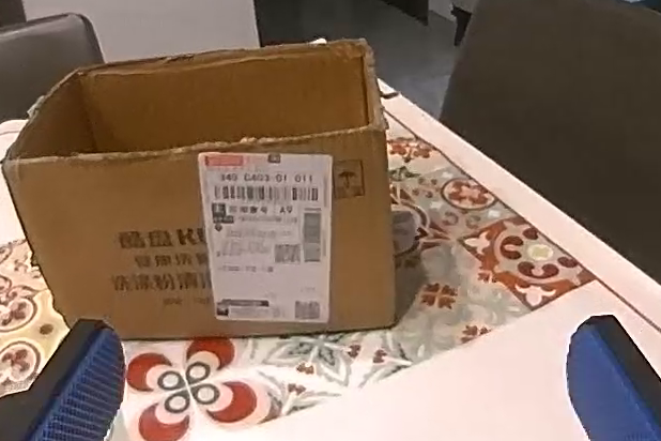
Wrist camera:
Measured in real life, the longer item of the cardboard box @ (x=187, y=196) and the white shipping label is the cardboard box.
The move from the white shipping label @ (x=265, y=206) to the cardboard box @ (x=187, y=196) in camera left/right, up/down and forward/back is 4.4 cm left, 0.5 cm up and 0.4 cm back.
